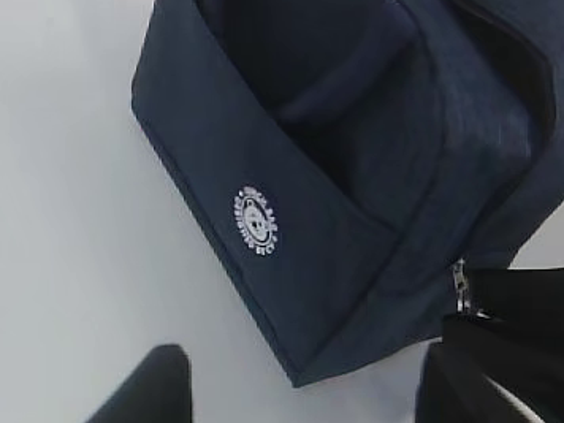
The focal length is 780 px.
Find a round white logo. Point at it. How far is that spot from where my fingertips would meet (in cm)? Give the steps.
Where the fingertips would meet: pixel (305, 399), depth ≈ 12.0 cm
Round white logo: pixel (254, 216), depth ≈ 37.4 cm
Ahead = object depth - fingertip depth = 37.4 - 12.0 = 25.4 cm
Right of the fingertips ≈ -2.0 cm
Down from the fingertips ≈ -2.1 cm
Total distance = sqrt(ahead^2 + right^2 + down^2) = sqrt(25.4^2 + (-2.0)^2 + (-2.1)^2) = 25.6 cm
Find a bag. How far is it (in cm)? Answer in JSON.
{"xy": [377, 86], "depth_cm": 29.7}
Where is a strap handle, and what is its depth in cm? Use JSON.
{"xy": [320, 105], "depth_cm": 31.8}
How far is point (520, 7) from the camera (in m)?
0.298
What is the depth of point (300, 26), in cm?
31.4
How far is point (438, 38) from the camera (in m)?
0.274
